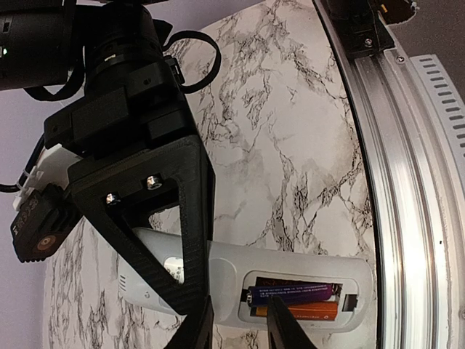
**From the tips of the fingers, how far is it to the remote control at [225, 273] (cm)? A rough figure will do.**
about 2cm

